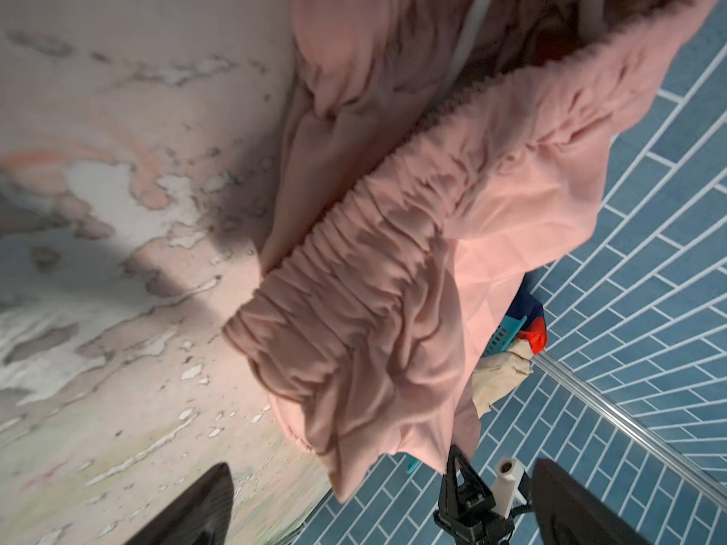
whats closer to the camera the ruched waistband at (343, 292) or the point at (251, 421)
the ruched waistband at (343, 292)
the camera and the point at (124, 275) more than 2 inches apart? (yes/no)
yes
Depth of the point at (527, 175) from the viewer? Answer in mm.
~109 millimeters
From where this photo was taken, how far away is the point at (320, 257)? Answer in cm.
~8.4 centimeters
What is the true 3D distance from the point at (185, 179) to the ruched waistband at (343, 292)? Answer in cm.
~4.8 centimeters
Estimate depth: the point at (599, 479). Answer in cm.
~71.1 centimeters
